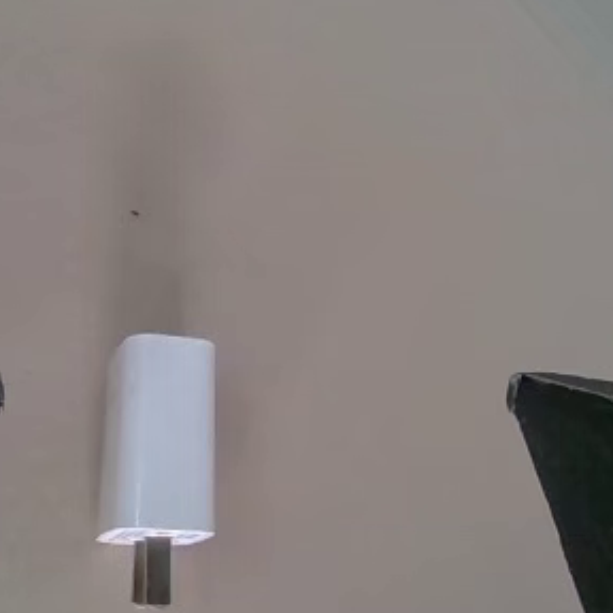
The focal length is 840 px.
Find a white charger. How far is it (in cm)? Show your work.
Location: (156, 505)
Opposite edges: (153, 605), (164, 335)
Span in pixels = sqrt((164 - 153)^2 + (605 - 335)^2) = 270 px
Physical span: about 6.4 cm
Depth = focal length * physical span / span in pixels = 840 * 6.4 / 270 = 19.9 cm
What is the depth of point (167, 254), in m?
0.241
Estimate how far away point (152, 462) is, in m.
0.188
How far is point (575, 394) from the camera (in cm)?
8.9
